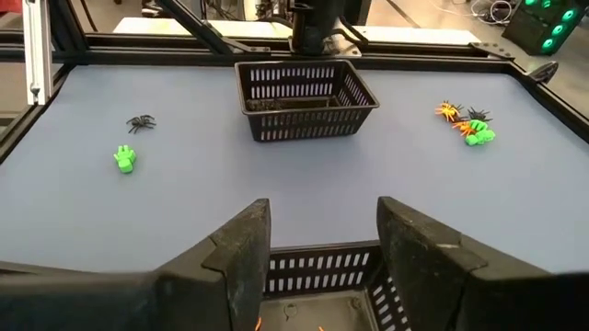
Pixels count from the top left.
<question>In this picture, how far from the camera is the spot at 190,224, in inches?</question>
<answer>10.8</answer>
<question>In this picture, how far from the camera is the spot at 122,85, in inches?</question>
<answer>16.5</answer>
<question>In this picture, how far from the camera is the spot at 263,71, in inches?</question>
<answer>15.4</answer>
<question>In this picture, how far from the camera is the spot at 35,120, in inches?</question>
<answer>14.2</answer>
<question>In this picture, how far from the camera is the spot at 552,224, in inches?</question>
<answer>12.1</answer>
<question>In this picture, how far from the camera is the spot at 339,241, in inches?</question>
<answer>10.8</answer>
